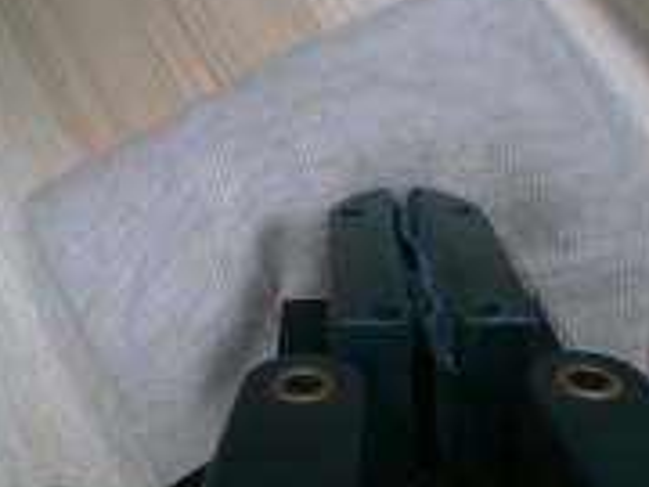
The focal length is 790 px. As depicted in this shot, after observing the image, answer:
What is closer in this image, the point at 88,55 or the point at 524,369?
the point at 524,369

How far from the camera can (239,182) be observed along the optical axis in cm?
9.6

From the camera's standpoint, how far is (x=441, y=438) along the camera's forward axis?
0.073 meters

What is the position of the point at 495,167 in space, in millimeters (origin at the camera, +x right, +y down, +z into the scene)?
(21, -9, 96)

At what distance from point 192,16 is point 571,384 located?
0.339 feet

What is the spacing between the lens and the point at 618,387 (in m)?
0.066

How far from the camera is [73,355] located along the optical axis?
125 millimetres

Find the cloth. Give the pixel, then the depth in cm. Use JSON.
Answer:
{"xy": [203, 239], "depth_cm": 9.7}

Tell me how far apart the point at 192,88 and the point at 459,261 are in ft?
0.252

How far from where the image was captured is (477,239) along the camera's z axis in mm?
80

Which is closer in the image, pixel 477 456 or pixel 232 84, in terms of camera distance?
pixel 477 456

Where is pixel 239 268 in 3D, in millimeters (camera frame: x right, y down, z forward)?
(-10, 3, 95)

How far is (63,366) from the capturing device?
4.90 inches

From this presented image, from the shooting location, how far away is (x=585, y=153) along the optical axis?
0.120m

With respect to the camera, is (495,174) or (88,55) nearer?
(495,174)

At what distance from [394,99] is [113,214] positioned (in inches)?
2.10

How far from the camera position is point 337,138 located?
3.79 inches

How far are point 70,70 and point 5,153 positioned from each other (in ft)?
0.062
